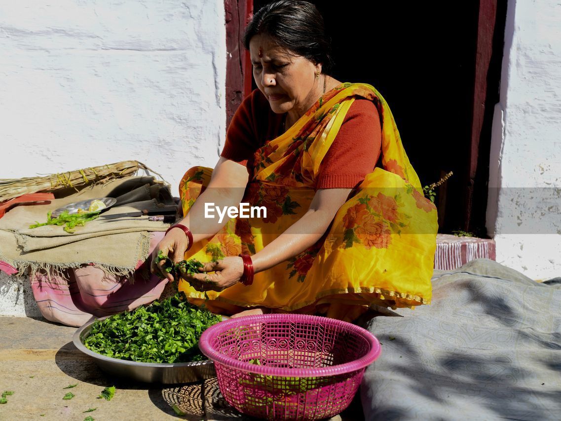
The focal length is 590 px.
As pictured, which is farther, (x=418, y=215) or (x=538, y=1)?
(x=538, y=1)

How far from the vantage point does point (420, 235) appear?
2.51m

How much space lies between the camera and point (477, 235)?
402 cm

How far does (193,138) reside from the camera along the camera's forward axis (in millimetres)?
3834

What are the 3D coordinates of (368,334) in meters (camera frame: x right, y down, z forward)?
(0.32, 0.45, 2.12)

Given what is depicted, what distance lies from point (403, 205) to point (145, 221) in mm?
1386

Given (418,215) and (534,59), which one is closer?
(418,215)

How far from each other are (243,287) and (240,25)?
1843mm

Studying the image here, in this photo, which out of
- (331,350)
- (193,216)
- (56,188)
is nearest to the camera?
(331,350)

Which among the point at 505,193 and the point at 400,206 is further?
the point at 505,193

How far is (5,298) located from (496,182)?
3.06m

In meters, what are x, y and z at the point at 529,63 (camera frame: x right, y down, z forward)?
(1.61, -0.95, 3.79)

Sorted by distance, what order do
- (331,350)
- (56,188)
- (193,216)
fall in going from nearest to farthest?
1. (331,350)
2. (193,216)
3. (56,188)

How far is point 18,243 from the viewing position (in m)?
2.96

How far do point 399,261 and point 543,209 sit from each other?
1924 millimetres

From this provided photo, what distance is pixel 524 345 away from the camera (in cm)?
246

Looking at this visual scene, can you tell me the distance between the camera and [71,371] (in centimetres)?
243

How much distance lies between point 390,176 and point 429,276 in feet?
1.51

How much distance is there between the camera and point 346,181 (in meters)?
2.52

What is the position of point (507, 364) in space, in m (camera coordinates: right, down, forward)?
(0.88, 0.59, 2.26)

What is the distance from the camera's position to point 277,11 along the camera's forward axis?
2576mm

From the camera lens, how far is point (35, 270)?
2.96 meters

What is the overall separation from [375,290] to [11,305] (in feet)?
6.38
